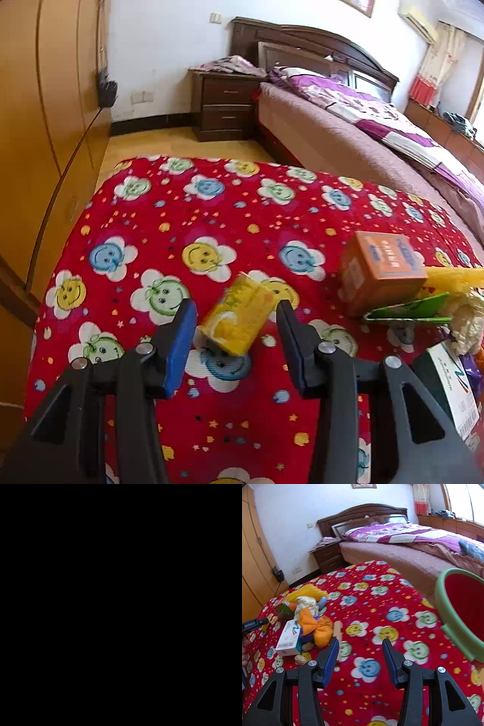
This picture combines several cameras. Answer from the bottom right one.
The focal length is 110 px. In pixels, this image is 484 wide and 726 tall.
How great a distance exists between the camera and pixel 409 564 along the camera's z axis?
0.63 metres

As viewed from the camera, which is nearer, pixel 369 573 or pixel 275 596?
pixel 369 573

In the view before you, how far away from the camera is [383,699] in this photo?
0.325 ft

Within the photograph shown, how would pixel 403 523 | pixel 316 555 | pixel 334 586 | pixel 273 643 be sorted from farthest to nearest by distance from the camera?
pixel 403 523
pixel 316 555
pixel 334 586
pixel 273 643

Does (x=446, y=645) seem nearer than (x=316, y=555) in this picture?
Yes

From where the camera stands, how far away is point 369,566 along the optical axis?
379 millimetres

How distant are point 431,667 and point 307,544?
212.8 centimetres

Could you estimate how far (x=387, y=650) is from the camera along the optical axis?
0.09 m

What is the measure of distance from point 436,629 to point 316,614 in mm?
218

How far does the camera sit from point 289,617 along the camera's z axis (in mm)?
239

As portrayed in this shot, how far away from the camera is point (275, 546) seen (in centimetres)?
131.4

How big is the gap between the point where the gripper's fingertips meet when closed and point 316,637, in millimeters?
81

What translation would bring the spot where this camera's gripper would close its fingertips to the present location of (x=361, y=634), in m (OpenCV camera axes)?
(-0.002, 0.003, 0.052)

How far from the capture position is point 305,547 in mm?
1606

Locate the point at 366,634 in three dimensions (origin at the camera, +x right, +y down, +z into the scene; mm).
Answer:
(5, 47, 177)

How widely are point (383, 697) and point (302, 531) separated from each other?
7.073 feet

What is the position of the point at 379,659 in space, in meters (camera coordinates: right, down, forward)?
(0.023, 0.073, 0.142)

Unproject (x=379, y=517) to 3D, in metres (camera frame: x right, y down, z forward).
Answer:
(0.340, -1.785, 1.822)

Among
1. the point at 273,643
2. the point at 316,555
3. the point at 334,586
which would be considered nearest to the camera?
the point at 273,643

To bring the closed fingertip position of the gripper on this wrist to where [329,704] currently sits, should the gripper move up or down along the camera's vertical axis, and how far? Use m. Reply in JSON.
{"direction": "down", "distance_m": 0.085}

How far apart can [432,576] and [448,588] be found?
34.5cm

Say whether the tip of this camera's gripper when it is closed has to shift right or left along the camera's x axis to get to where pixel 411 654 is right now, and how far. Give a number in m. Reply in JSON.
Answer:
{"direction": "right", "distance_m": 0.066}

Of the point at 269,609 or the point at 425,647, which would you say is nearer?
the point at 425,647

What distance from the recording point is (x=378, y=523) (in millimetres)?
1810

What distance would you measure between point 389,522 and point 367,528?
903 mm

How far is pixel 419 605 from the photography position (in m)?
0.19

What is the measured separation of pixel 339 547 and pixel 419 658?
1.80 metres
